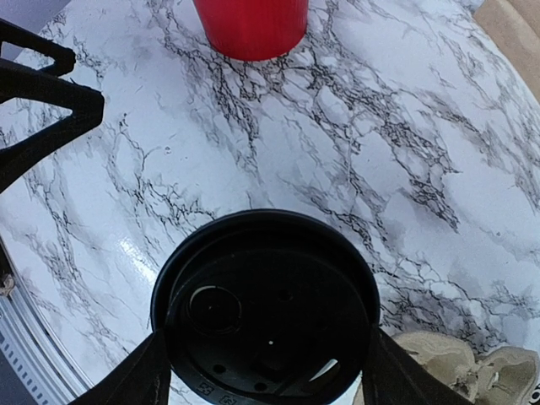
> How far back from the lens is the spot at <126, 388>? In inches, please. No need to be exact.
About 2 inches
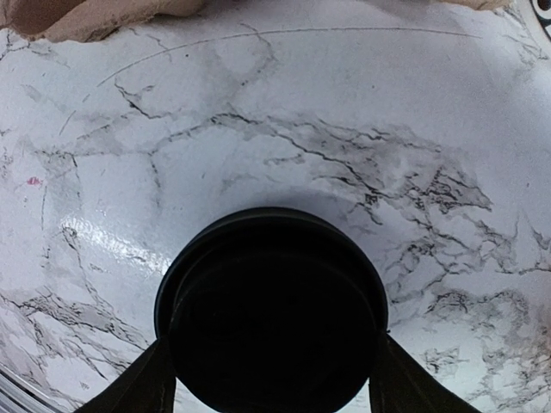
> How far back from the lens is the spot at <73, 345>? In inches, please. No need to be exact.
About 5 inches
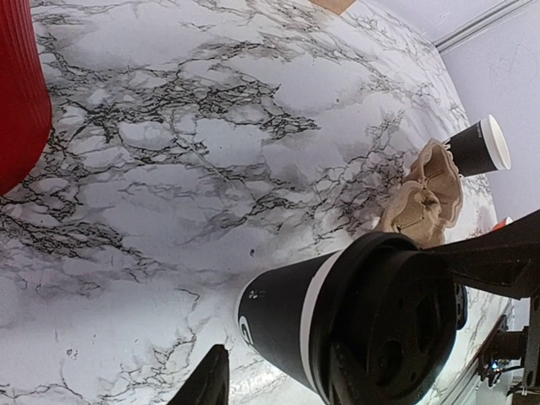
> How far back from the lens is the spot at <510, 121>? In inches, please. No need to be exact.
About 21 inches
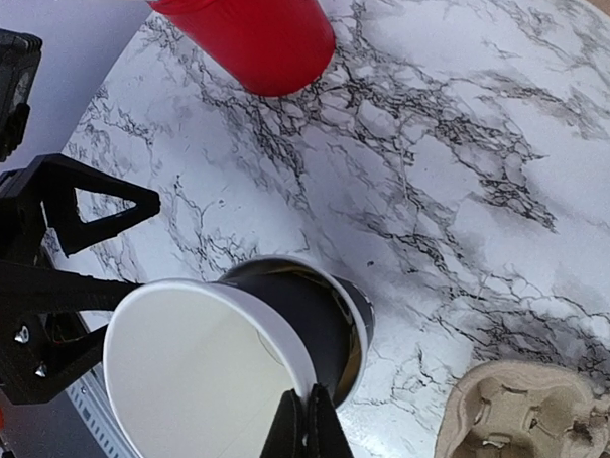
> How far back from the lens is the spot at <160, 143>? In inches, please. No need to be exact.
About 14 inches
